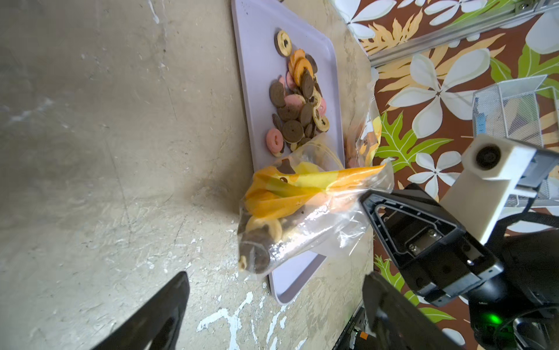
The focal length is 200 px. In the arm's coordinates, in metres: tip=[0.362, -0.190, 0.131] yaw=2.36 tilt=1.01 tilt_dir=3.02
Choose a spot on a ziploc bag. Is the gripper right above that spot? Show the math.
Ziploc bag: pixel (302, 221)
Going straight down, the gripper lands at: (172, 243)
Error right in the image ≈ 0.069 m
Error up in the image ≈ 0.017 m
Image right, in the arm's axes = (cos(yaw), sin(yaw)) = (cos(2.36), sin(2.36)) = (-0.710, 0.704)
Image up, in the arm's axes = (-sin(yaw), cos(yaw)) = (-0.704, -0.710)
Move = error right × image right + error up × image up = 0.069 × (-0.710, 0.704) + 0.017 × (-0.704, -0.710) = (-0.061, 0.037) m
New position = tip + move = (0.362, -0.190) + (-0.061, 0.037) = (0.301, -0.153) m
Distance to move = √((-0.061)² + 0.037²) = 0.071 m
Lined up (within 0.02 m)? 0.071 ≥ 0.02, so no
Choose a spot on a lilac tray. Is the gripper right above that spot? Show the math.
Lilac tray: pixel (257, 61)
Going straight down, the gripper lands at: (172, 243)
Error right in the image ≈ 0.089 m
Error up in the image ≈ 0.191 m
Image right, in the arm's axes = (cos(yaw), sin(yaw)) = (cos(2.36), sin(2.36)) = (-0.710, 0.704)
Image up, in the arm's axes = (-sin(yaw), cos(yaw)) = (-0.704, -0.710)
Move = error right × image right + error up × image up = 0.089 × (-0.710, 0.704) + 0.191 × (-0.704, -0.710) = (-0.198, -0.073) m
New position = tip + move = (0.362, -0.190) + (-0.198, -0.073) = (0.164, -0.263) m
Distance to move = √((-0.198)² + (-0.073)²) = 0.211 m
Lined up (within 0.02 m)? 0.211 ≥ 0.02, so no
